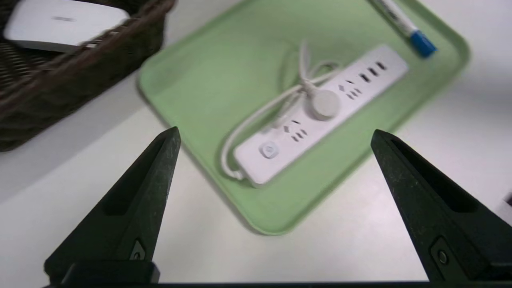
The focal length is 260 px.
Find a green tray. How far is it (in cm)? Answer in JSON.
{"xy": [212, 78], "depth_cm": 33.1}
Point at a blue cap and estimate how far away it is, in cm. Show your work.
Location: (425, 48)
Edges: (413, 33), (431, 54)
Size in the image = √((431 - 413)² + (54 - 33)²) = 28 px
Real size ≈ 3.7 cm
Distance from the camera = focal length · real size / size in the image = 260 · 3.7 / 28 = 34.4 cm
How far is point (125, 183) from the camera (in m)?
0.085
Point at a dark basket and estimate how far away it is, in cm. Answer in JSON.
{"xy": [50, 80], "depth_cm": 21.9}
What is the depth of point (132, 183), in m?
0.085
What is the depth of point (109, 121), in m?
0.312
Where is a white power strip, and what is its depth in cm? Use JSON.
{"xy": [271, 149], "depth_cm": 27.4}
